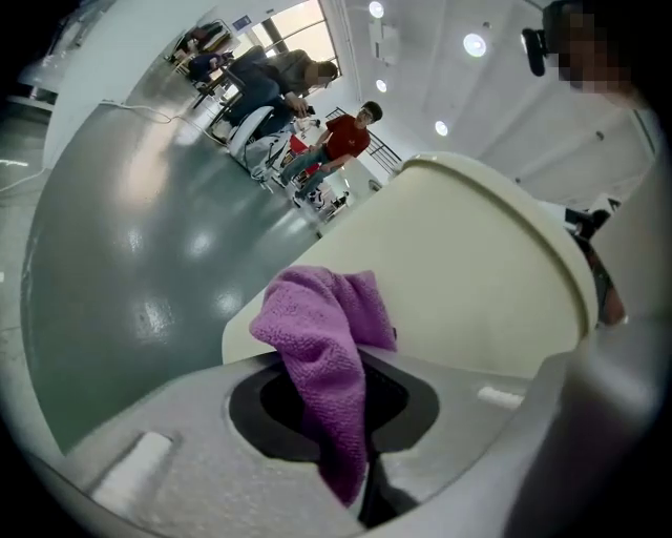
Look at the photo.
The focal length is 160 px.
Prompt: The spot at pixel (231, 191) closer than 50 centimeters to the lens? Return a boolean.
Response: false

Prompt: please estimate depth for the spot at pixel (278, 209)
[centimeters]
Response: about 106.1 centimeters

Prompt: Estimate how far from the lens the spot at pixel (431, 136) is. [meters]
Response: about 4.480 meters

